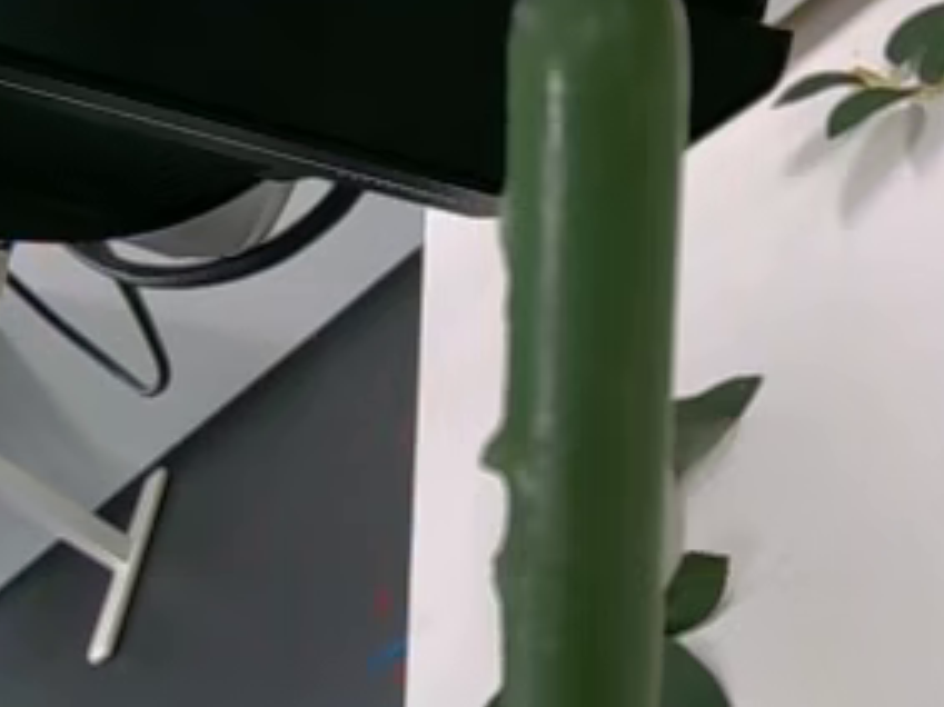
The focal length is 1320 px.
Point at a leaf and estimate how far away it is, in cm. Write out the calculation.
Pixel: (695, 588)
Opposite edges: (674, 634), (714, 553)
Apparent span = √((714 − 674)² + (634 − 553)²) = 90 px
Actual span ≈ 3.5 cm
Depth = focal length × actual span ÷ apparent span = 1320 × 3.5 ÷ 90 = 51.3 cm
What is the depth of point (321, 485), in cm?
267.9
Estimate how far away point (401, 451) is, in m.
2.505
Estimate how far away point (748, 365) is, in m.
0.564
